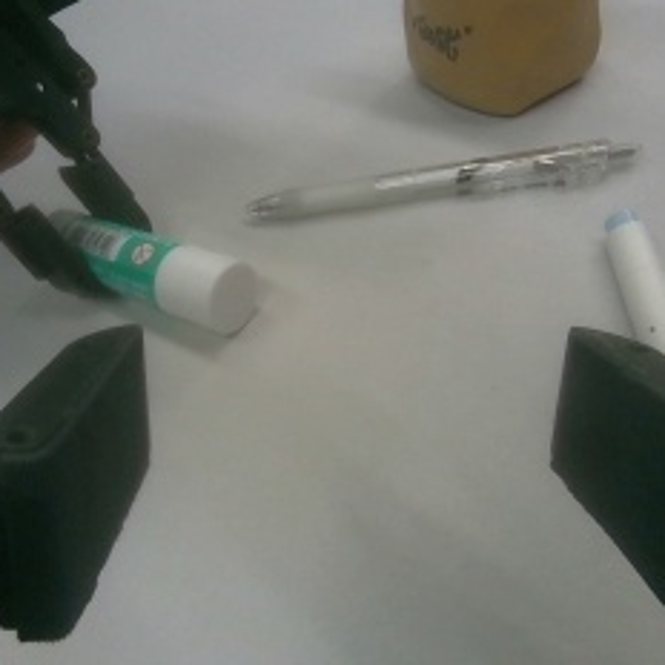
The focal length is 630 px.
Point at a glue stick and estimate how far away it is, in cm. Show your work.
Location: (199, 285)
Edges: (138, 298), (162, 239)
Size in pixels = sqrt((162 - 138)^2 + (298 - 239)^2) = 64 px
Physical size: about 2.2 cm
Distance from the camera = focal length * physical size / size in pixels = 630 * 2.2 / 64 = 21.7 cm
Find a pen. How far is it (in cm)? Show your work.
Location: (571, 164)
Edges: (247, 211), (630, 156)
Size in pixels = sqrt((630 - 247)^2 + (211 - 156)^2) = 387 px
Physical size: about 14.8 cm
Distance from the camera = focal length * physical size / size in pixels = 630 * 14.8 / 387 = 24.1 cm
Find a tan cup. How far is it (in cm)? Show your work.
Location: (500, 30)
Edges: (408, 45), (597, 45)
Size in pixels = 597 - 408 = 189 px
Physical size: about 7.9 cm
Distance from the camera = focal length * physical size / size in pixels = 630 * 7.9 / 189 = 26.3 cm
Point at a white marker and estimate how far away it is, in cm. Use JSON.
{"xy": [660, 328], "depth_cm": 16.8}
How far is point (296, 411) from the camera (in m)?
0.190
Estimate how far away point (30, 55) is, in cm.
22.3
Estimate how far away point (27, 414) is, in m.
0.072
